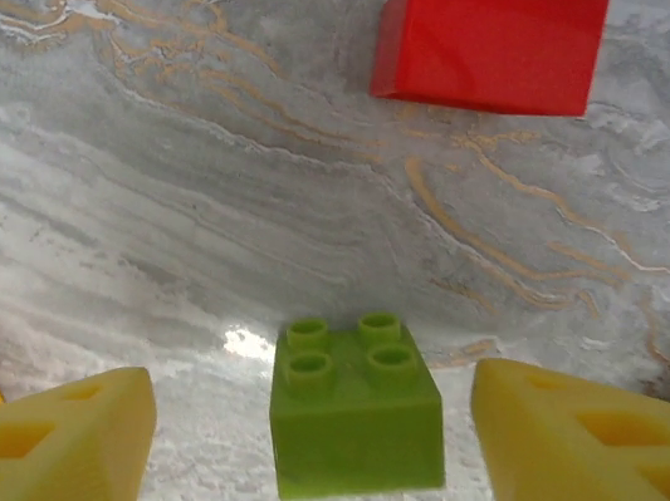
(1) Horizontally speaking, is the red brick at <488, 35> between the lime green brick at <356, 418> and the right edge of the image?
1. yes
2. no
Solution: 1
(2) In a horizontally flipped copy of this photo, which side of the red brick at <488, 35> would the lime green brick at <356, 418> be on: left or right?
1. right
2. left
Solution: 1
